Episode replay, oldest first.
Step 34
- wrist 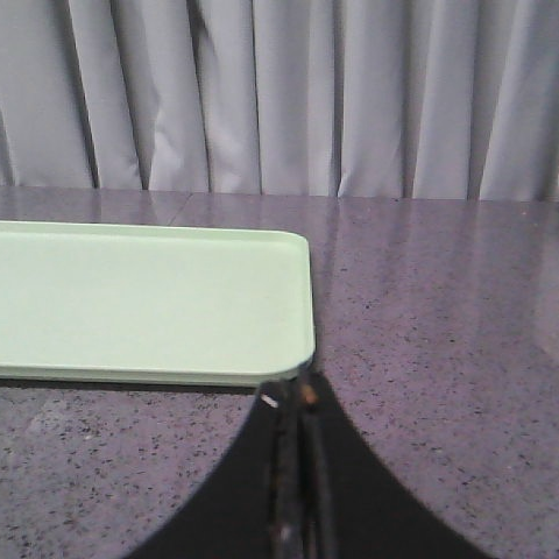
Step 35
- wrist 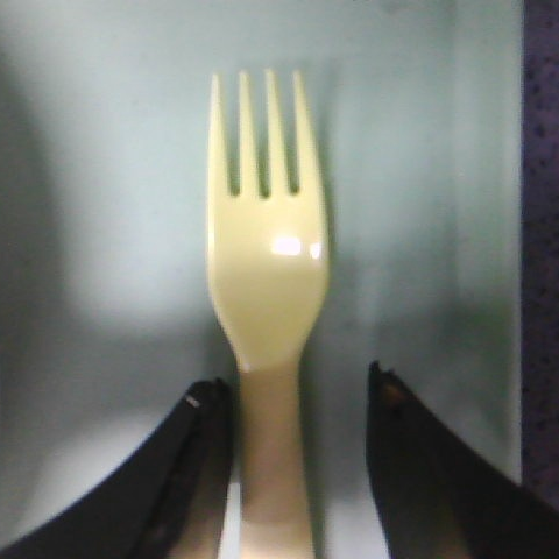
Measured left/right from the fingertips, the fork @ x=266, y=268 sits 0.7 centimetres left.
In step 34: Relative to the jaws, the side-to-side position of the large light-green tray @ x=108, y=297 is 13.4 centimetres left.
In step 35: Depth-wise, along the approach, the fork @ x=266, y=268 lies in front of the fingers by 1.2 centimetres.
